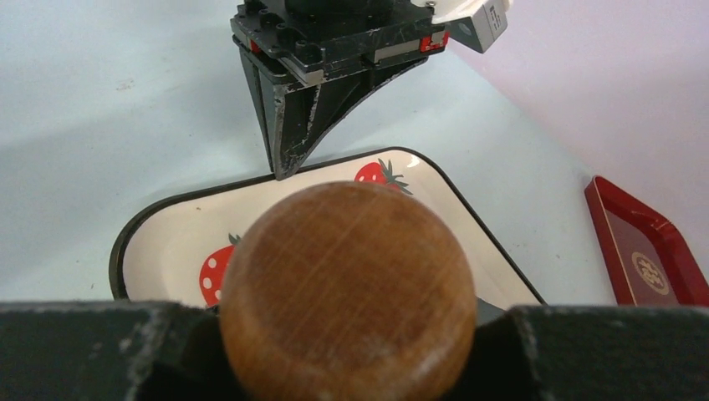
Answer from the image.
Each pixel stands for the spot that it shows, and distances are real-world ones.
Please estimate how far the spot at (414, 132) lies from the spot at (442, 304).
~0.341m
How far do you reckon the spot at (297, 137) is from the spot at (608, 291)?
~0.364m
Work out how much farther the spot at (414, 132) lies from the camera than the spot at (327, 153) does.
~0.082m
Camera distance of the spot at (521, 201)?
~0.400m
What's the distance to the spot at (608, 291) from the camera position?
~0.374m
